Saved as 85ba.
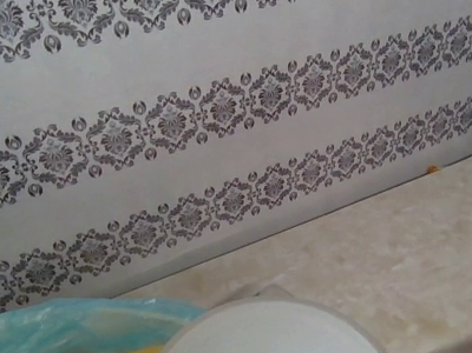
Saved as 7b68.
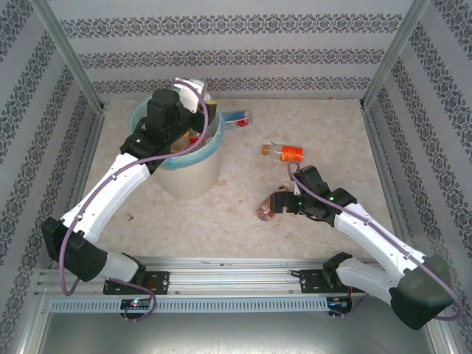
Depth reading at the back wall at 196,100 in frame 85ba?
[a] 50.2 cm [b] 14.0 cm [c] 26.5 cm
[a] 50.2 cm
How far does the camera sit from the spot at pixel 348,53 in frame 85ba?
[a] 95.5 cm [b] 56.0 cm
[b] 56.0 cm
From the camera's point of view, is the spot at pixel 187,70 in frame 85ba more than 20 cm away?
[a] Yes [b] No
[a] Yes
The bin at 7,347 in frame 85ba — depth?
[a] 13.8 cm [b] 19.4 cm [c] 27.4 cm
[b] 19.4 cm
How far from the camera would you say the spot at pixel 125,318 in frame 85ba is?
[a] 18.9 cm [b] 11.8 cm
[a] 18.9 cm
